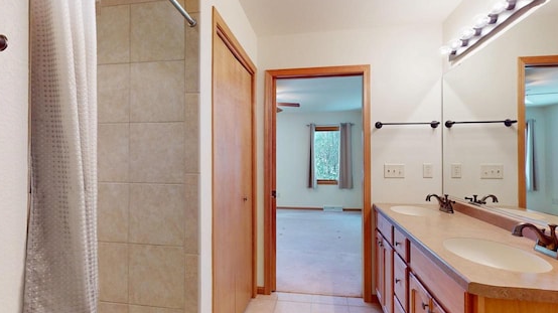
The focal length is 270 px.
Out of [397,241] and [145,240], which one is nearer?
[145,240]

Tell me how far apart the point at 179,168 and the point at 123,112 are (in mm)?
444

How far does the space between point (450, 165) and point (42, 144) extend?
2498 millimetres

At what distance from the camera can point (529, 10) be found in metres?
1.51

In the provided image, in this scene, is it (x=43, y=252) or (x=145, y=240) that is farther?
(x=145, y=240)

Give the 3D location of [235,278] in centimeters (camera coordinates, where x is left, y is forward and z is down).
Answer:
(31, 192, 85)

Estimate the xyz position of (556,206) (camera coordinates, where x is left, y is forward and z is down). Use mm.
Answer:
(-1324, 1317, 240)

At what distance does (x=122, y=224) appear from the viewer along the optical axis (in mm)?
1445

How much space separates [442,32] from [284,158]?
15.9 feet

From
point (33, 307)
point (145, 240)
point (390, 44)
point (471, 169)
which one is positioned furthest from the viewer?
point (390, 44)

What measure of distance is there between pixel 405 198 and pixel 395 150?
1.39ft

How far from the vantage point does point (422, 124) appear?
2.35 meters

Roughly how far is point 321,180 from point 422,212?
471 centimetres

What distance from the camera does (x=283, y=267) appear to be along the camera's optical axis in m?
3.11

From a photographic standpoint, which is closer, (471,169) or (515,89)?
(515,89)

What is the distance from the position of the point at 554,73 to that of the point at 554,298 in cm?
108

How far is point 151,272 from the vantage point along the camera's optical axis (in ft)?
4.60

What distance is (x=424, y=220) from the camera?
1681 millimetres

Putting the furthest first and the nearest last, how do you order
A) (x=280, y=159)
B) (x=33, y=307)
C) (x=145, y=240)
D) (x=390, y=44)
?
(x=280, y=159)
(x=390, y=44)
(x=145, y=240)
(x=33, y=307)

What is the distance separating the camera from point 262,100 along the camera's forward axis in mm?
2490

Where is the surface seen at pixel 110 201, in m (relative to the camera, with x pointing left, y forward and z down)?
(0.90, 1.45, 0.24)

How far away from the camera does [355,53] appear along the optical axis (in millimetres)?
2428

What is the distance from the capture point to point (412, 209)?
86.2 inches
